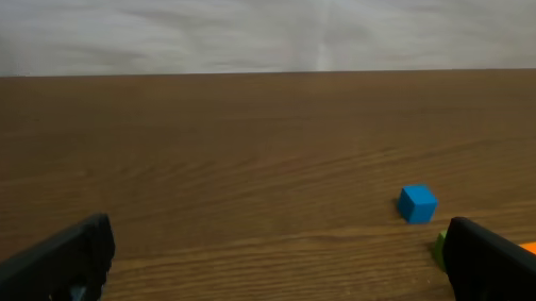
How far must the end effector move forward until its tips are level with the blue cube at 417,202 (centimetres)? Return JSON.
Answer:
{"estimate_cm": 20.0}
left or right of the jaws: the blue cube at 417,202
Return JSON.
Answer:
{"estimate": "right"}
